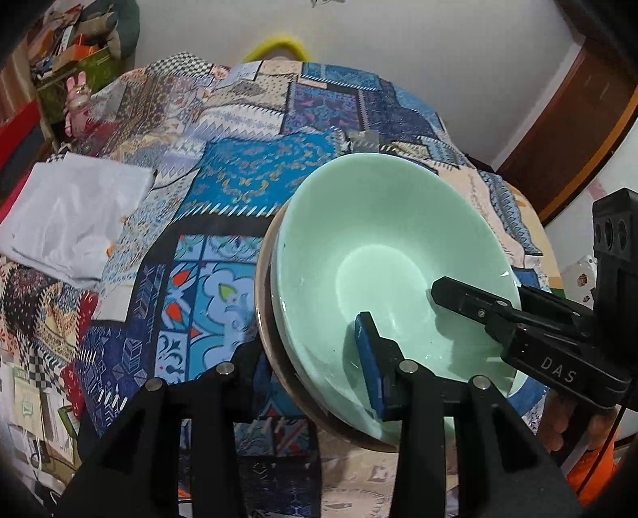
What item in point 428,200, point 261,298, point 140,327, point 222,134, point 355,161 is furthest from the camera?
point 222,134

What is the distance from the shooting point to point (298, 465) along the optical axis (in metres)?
0.137

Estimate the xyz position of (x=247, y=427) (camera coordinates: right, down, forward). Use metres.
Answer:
(-0.053, 0.124, 0.145)

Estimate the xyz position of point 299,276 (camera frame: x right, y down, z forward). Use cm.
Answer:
(-0.9, 0.8, 10.9)

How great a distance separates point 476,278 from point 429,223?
4.9 cm

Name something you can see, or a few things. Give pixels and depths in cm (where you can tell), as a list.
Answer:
- wooden door (580, 130)
- patchwork cloth (245, 183): 26.9 cm
- folded white cloth (72, 215)

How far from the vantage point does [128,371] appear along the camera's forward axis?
14.2 centimetres

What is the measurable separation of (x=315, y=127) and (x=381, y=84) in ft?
1.325

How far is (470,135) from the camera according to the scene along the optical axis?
1648mm

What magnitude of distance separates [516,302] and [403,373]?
110 millimetres

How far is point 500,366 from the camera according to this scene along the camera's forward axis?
0.104 m

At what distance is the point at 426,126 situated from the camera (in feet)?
1.880

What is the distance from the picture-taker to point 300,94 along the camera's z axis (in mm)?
565

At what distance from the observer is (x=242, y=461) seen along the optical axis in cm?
13.1

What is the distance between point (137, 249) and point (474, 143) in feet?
7.930

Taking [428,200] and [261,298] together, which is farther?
[428,200]

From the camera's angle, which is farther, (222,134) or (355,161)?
(222,134)

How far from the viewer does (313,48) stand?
3.429 feet
